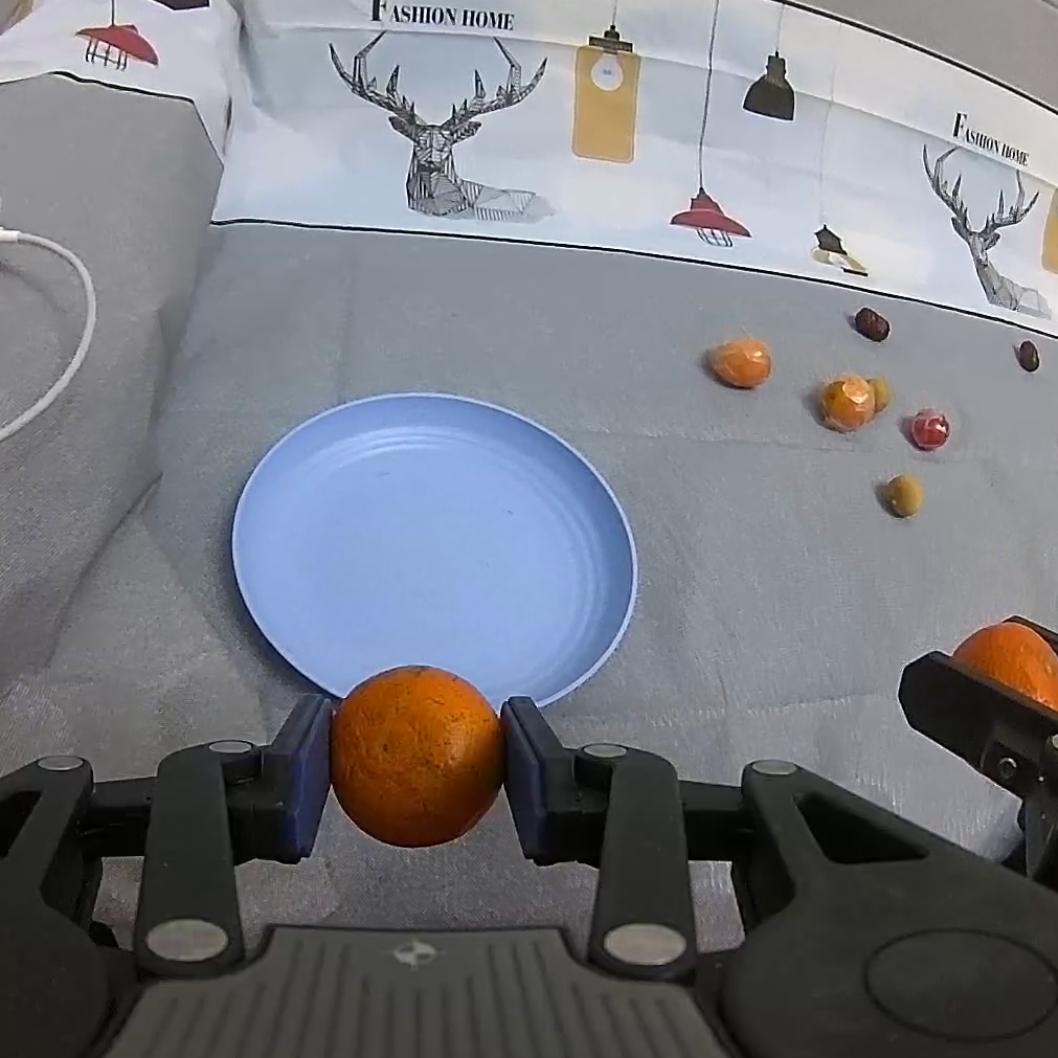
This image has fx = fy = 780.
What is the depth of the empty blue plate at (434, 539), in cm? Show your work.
Real span ≈ 20.1 cm
Edges: (231, 536), (636, 560)
Span in the image = √((636 − 231)² + (560 − 536)²) = 406 px
Depth = focal length × real span / span in the image = 780 × 20.1 / 406 = 38.6 cm
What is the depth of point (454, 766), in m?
0.127
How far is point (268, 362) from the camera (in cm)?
47.7
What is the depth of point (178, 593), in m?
0.352
